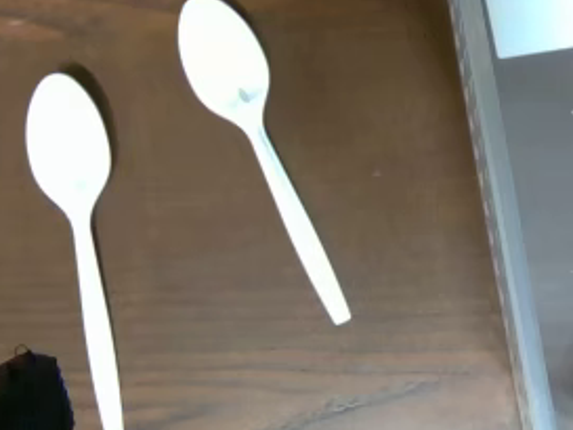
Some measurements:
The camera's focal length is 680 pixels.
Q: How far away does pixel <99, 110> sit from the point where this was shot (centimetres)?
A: 34.3 centimetres.
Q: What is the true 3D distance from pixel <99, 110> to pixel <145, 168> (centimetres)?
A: 3.7 centimetres.
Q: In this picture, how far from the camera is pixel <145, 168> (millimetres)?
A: 339 millimetres.
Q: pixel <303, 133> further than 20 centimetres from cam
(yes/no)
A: Yes.
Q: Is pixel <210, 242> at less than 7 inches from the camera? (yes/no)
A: No.
